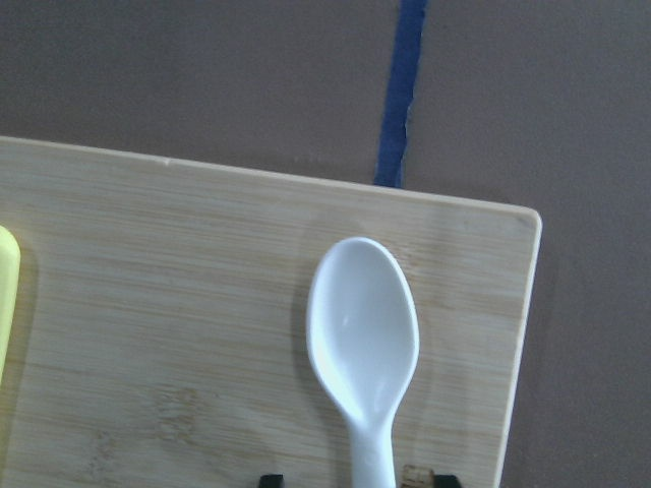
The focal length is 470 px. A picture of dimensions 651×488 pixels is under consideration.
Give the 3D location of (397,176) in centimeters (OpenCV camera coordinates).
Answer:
(2.4, -2.4, 16.3)

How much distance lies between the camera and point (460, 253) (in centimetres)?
14.7

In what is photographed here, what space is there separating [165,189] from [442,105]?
96mm

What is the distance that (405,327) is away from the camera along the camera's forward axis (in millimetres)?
141

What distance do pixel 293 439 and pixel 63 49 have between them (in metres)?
0.157

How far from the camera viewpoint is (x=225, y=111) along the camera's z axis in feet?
0.542

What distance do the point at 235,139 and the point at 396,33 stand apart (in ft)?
0.217

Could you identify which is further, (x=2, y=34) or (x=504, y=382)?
(x=2, y=34)

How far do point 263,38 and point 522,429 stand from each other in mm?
162

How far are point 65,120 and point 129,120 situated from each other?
24mm

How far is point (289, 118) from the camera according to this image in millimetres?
164

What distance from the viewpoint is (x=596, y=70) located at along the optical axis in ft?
0.518

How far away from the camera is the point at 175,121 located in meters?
0.166

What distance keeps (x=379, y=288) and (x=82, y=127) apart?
0.392 feet

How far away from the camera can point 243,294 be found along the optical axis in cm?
15.1

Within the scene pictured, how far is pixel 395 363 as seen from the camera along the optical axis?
0.141m

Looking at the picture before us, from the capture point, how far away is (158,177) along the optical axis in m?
0.152

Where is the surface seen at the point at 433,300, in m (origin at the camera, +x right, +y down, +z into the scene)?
(0.034, 0.017, 0.148)

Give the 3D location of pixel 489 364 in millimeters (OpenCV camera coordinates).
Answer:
(51, 37, 147)
